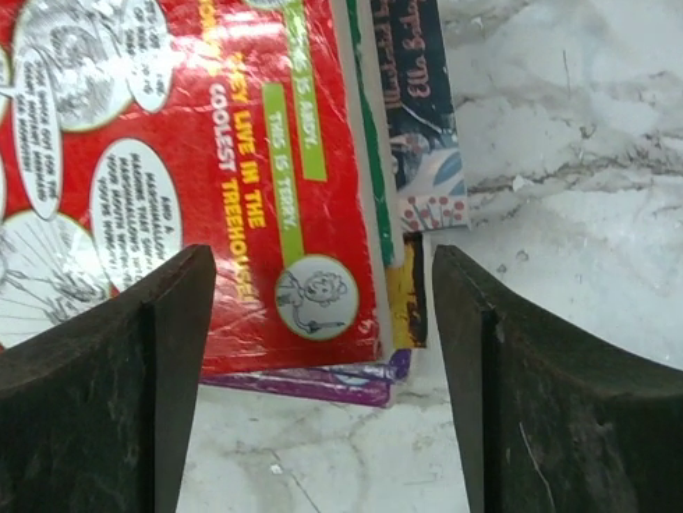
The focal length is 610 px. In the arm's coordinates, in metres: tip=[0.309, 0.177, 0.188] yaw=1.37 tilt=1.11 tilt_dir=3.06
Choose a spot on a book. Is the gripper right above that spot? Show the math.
Book: at (62, 116)
Going straight down, the gripper lands at: (334, 262)
Error right in the picture ≈ -0.082 m
Error up in the picture ≈ 0.045 m
Picture right, in the arm's axes = (cos(yaw), sin(yaw)) = (cos(1.37), sin(1.37)) = (0.199, 0.980)
Picture up, in the arm's axes = (-sin(yaw), cos(yaw)) = (-0.980, 0.199)
Move = error right × picture right + error up × picture up = -0.082 × (0.199, 0.980) + 0.045 × (-0.980, 0.199) = (-0.060, -0.071) m
New position = tip + move = (0.309, 0.177) + (-0.060, -0.071) = (0.249, 0.106) m
Distance to move = √((-0.060)² + (-0.071)²) = 0.093 m
Lined up (within 0.02 m)? 0.093 ≥ 0.02, so no
